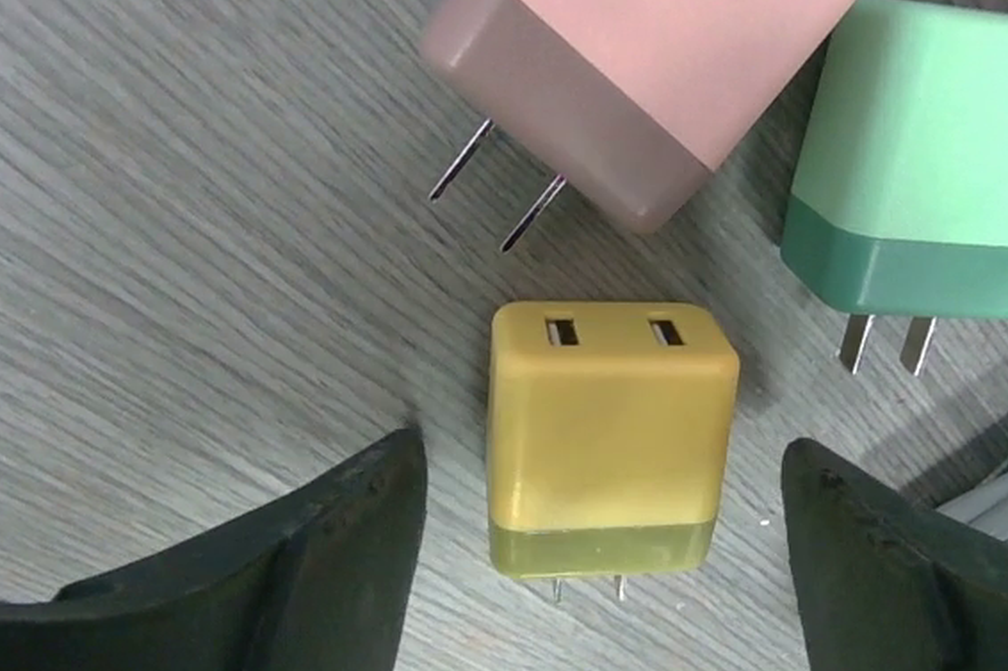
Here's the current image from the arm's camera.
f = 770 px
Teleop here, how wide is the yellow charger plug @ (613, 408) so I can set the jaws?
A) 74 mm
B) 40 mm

B) 40 mm

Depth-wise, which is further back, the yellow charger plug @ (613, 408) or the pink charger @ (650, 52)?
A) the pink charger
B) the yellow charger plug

B) the yellow charger plug

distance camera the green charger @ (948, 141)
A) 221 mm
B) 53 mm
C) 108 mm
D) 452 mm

C) 108 mm

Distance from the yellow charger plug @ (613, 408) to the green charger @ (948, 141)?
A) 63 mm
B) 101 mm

A) 63 mm

